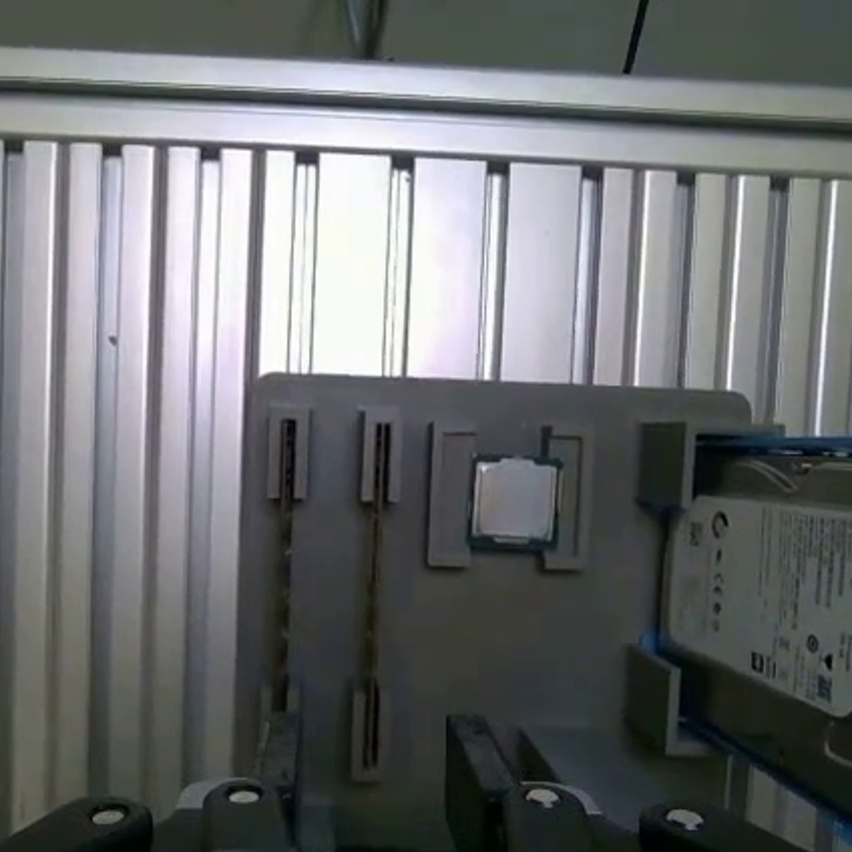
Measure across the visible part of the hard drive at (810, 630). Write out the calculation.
True size: about 10.1 cm
Endpoints: (810, 453), (810, 794)
Apparent size = 794 - 453 = 341 px
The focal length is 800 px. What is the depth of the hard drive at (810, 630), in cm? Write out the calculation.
Depth = focal length * true size / apparent size = 800 * 10.1 / 341 = 23.7 cm
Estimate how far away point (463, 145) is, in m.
0.324
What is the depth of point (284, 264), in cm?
32.5
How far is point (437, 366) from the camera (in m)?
0.328
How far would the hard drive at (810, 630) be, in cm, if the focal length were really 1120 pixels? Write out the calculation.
Depth = focal length * true size / apparent size = 1120 * 10.1 / 341 = 33.2 cm
